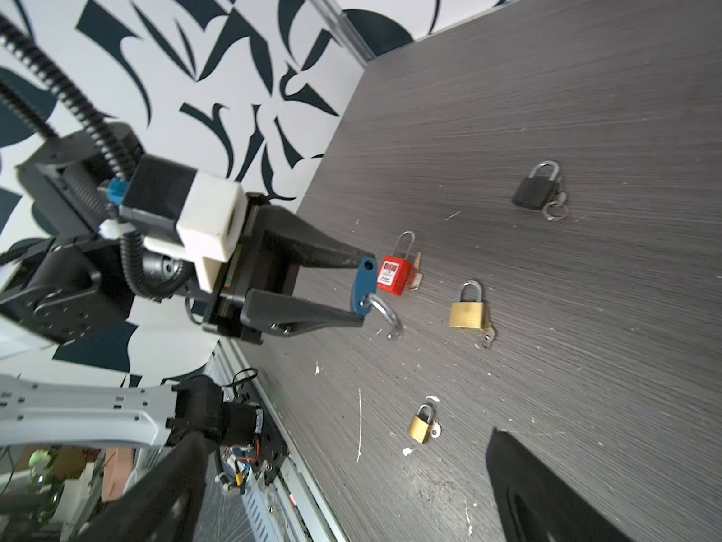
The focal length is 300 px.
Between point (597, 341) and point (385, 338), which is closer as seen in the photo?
point (597, 341)

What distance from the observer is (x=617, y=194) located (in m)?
0.289

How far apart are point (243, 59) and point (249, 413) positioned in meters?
0.672

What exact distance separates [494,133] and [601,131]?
12.0 cm

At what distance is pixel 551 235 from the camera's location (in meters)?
0.314

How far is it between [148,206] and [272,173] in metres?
0.661

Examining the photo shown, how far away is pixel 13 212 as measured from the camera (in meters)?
0.501

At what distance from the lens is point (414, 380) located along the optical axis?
35.6 cm

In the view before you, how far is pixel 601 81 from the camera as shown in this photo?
33.9cm

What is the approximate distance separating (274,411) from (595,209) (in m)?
0.508

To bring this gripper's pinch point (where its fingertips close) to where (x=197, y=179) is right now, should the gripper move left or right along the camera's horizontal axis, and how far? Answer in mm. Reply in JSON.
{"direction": "left", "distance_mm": 72}

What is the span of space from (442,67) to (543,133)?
0.881 feet

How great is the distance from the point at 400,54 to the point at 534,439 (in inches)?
27.64

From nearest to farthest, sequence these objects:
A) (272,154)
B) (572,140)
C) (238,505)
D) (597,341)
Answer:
(597,341)
(572,140)
(238,505)
(272,154)

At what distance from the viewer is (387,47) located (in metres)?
0.743

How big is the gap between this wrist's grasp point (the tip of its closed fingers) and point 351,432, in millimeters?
328

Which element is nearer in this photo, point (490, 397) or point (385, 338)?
point (490, 397)

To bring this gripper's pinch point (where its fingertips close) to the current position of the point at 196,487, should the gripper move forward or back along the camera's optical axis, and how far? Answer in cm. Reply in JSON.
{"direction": "back", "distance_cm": 1.8}

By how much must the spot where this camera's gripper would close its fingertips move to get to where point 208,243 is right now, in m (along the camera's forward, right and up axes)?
(0.046, -0.067, 0.063)

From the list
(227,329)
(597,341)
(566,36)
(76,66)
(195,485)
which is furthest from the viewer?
(76,66)

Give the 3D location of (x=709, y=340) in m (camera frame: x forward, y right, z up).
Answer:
(0.218, 0.239, -0.045)

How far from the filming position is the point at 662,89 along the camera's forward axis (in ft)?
0.975

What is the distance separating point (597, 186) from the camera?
0.991ft

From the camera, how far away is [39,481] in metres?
0.887

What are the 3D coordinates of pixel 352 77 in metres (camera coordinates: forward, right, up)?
(0.802, -0.026, 0.476)

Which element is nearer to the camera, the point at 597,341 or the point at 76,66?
the point at 597,341

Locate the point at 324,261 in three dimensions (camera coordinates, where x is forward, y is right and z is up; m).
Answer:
(0.232, -0.029, 0.006)
